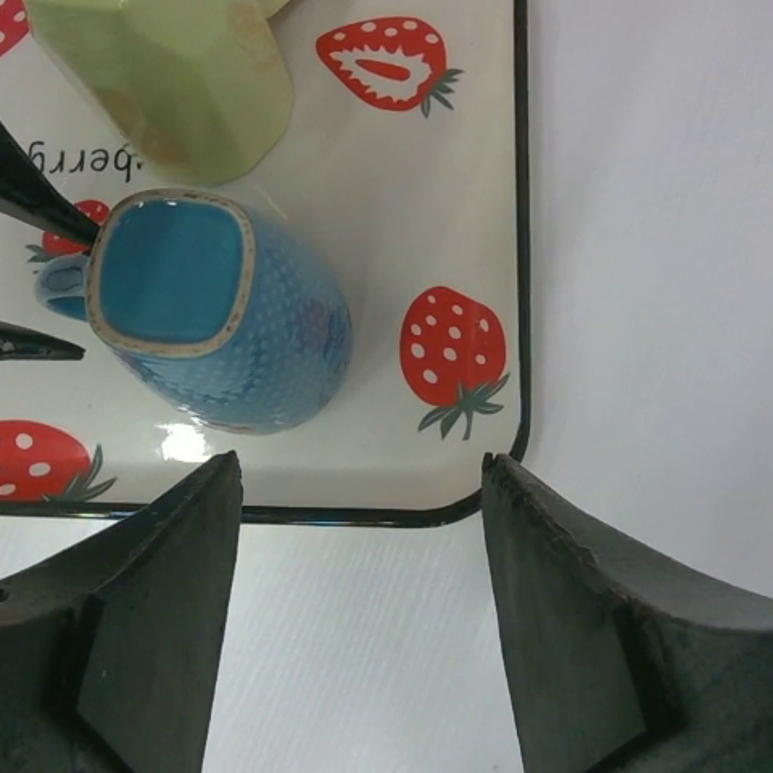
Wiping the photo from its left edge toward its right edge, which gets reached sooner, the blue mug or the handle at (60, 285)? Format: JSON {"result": "the handle"}
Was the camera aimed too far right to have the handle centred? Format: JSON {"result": "yes"}
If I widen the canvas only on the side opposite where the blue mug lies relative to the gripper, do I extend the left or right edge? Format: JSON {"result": "right"}
